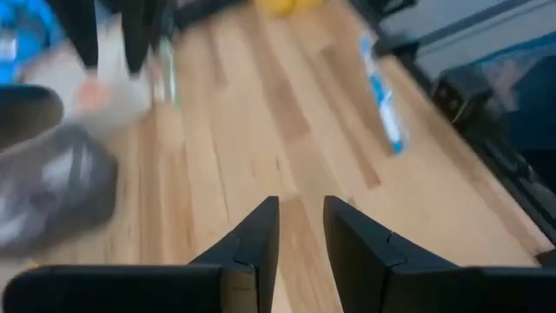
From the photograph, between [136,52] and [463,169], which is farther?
[463,169]

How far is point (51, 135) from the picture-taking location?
1.296 feet

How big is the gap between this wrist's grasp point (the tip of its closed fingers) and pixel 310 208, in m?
0.208

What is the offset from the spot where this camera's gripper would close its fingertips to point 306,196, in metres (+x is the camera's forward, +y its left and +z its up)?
(0.211, -0.020, -0.024)

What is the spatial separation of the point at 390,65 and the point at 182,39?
411 mm

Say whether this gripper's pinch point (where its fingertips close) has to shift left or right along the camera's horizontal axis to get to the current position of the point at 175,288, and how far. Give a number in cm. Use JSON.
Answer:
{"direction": "left", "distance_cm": 2.3}

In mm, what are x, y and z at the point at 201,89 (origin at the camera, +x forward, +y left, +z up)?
(471, 130, 118)

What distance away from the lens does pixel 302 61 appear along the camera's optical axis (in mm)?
434

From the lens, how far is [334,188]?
31.6cm

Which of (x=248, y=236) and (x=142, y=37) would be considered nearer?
(x=248, y=236)

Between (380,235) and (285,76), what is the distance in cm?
38.3

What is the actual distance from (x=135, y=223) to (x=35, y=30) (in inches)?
130.89

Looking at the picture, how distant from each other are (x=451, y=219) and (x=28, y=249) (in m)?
0.513

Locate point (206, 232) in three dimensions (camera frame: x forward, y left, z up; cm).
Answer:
(33.5, 8.8, -8.7)

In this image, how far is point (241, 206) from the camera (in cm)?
33.9

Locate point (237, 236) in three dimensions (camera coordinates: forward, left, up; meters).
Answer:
(0.071, 0.011, -0.019)

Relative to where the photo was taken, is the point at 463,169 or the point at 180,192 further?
the point at 180,192

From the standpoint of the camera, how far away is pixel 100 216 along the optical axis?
14.72 inches

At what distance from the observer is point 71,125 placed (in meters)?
0.391

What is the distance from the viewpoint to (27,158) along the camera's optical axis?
16.26 inches

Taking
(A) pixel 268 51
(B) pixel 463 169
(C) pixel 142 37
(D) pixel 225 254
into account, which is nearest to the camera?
(D) pixel 225 254

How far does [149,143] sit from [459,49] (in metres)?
0.465

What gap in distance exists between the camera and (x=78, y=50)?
226 mm

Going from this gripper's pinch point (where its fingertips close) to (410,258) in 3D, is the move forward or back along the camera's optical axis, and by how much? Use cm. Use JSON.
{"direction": "back", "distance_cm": 4.9}

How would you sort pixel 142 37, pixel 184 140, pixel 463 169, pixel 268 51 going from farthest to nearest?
1. pixel 268 51
2. pixel 184 140
3. pixel 463 169
4. pixel 142 37

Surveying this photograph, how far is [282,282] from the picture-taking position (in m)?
0.283

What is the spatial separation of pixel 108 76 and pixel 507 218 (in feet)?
1.890
